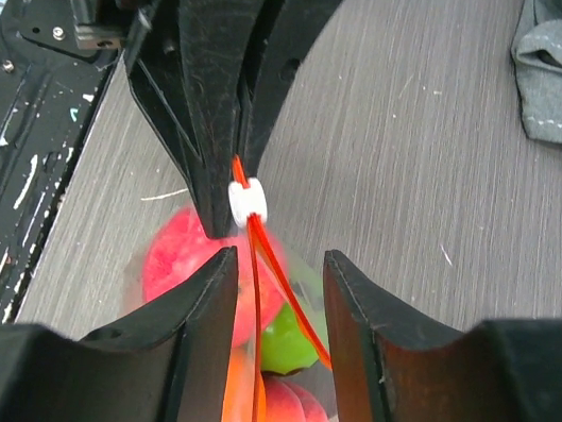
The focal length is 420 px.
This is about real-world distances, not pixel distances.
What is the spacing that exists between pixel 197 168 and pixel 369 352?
11.9cm

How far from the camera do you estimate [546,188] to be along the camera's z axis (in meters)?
0.483

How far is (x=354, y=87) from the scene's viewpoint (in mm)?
451

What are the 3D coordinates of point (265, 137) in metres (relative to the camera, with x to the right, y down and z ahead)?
(-0.006, -0.028, 0.159)

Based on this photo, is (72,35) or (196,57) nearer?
(196,57)

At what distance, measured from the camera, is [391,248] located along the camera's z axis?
1.392 feet

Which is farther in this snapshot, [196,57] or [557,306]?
[557,306]

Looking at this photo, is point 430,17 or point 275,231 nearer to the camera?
point 275,231

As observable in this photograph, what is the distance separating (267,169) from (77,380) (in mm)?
371

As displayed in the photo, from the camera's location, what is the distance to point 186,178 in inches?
7.26

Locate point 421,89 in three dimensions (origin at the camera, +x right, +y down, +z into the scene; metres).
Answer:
(0.160, -0.138, 0.471)

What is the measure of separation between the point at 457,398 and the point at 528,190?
1.681 feet

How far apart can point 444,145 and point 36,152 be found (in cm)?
41.0

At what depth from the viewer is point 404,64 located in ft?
1.550

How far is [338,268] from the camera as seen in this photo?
0.121 m

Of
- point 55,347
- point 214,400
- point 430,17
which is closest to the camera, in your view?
point 55,347

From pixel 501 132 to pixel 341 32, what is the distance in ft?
0.726

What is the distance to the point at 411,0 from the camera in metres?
0.494

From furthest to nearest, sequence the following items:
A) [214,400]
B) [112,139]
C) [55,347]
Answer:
1. [112,139]
2. [214,400]
3. [55,347]

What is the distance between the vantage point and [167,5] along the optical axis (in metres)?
0.123

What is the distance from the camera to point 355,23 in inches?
18.44

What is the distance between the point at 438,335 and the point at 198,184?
4.90 inches

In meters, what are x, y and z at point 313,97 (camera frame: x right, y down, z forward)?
(0.035, -0.120, 0.438)
